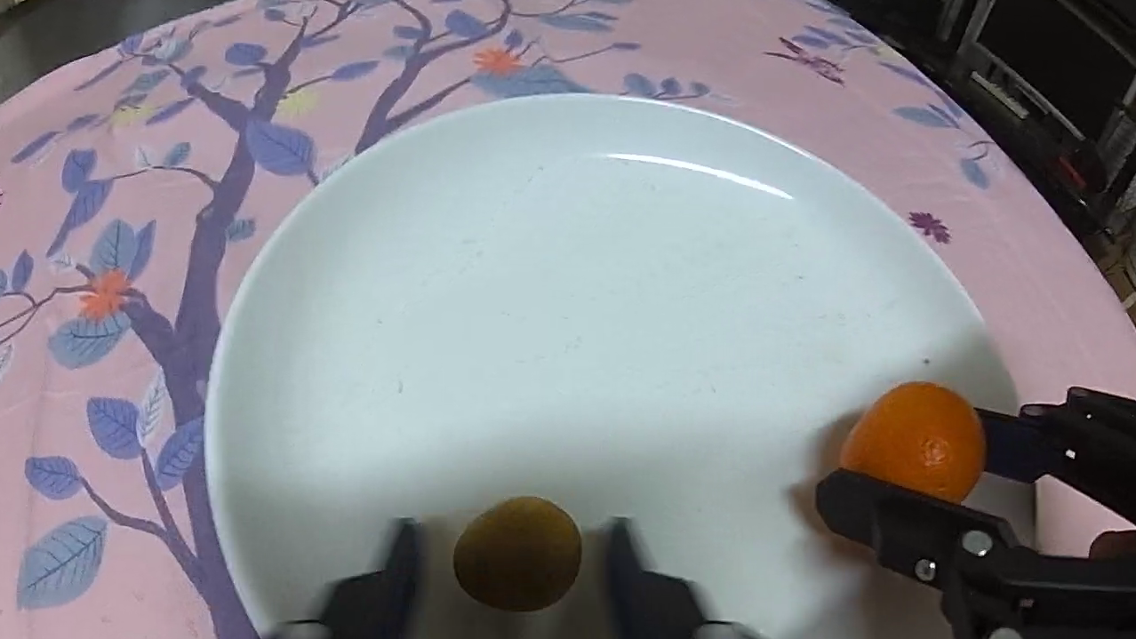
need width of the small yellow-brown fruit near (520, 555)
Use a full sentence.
Edge to edge, the small yellow-brown fruit near (520, 555) spans 27 millimetres.
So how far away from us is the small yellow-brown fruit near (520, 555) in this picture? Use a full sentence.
Judging by eye, the small yellow-brown fruit near (520, 555) is 109 millimetres from the camera.
